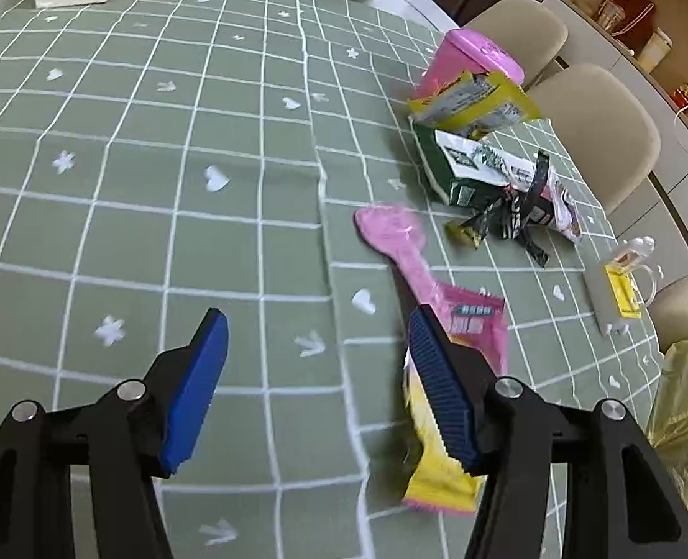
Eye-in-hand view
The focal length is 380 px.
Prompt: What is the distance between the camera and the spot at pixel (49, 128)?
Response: about 0.180 metres

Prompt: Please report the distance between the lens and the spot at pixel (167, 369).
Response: about 0.084 metres

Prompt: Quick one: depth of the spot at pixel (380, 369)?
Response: about 0.203 metres

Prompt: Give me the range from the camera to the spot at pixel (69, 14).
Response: about 0.231 metres

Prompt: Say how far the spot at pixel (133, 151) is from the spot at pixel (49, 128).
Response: about 0.067 metres

